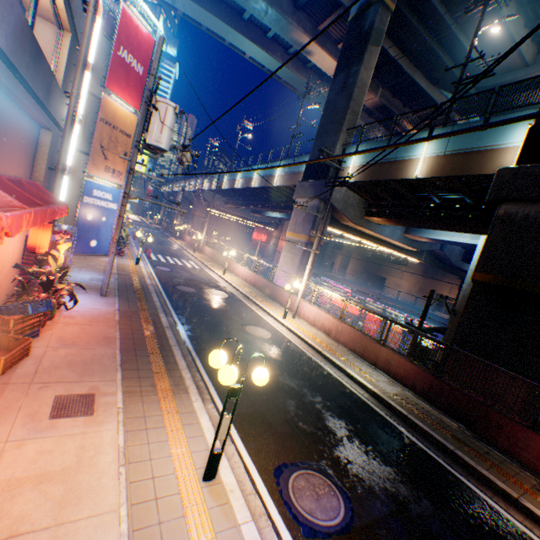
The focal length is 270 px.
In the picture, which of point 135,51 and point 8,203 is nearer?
point 8,203

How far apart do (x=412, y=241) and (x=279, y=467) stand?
2442 cm

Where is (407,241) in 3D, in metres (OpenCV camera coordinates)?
(12.61, -2.58, 24.69)

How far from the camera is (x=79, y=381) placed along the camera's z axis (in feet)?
18.9

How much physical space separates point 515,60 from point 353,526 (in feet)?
113

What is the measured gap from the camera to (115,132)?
1577cm

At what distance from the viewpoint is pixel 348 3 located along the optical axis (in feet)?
74.6

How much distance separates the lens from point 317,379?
31.4ft

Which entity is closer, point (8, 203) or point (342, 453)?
point (8, 203)

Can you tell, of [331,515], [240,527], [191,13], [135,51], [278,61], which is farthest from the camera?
[278,61]

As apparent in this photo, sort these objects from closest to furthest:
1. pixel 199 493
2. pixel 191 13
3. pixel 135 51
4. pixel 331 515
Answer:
pixel 199 493 → pixel 331 515 → pixel 135 51 → pixel 191 13

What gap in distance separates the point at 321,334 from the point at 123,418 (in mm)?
10797

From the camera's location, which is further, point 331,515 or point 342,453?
point 342,453

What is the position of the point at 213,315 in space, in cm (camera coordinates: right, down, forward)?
(-276, 219, 1310)

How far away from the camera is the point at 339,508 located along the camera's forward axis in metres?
4.83

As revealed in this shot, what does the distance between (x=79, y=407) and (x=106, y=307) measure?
549 centimetres

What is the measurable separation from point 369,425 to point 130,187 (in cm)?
1150

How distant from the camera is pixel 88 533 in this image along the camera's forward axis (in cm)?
328

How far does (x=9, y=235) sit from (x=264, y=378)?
12.9ft

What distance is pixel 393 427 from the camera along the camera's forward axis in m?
7.93

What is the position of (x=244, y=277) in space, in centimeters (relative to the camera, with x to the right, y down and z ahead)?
(-225, 63, 2366)

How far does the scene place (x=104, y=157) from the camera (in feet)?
51.2

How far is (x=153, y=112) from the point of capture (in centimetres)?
969
